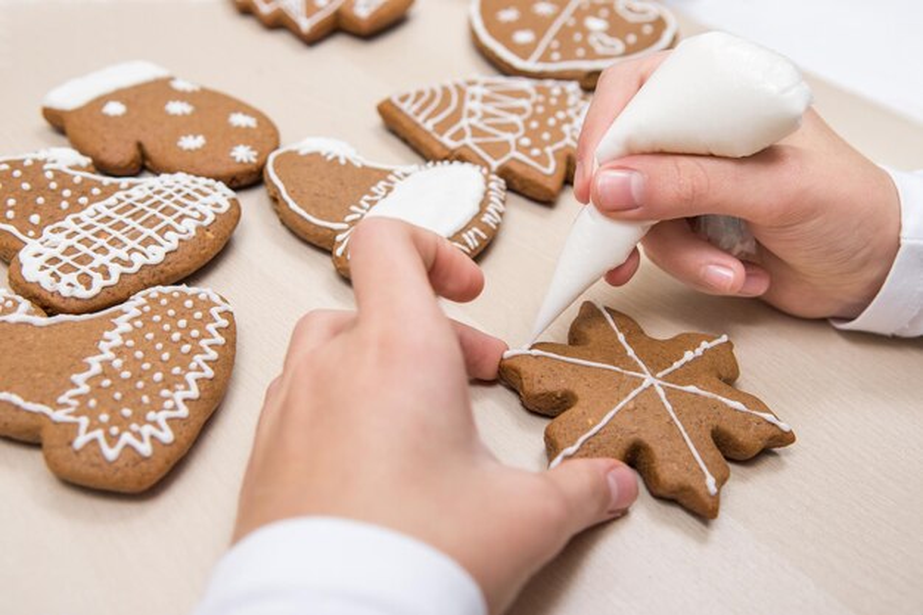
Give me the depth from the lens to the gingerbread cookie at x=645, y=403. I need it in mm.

389 millimetres.

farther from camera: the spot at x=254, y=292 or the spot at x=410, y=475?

The spot at x=254, y=292.

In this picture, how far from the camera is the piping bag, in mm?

370 millimetres.

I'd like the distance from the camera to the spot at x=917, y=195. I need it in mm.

414 millimetres.

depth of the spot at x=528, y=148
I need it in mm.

484 millimetres.

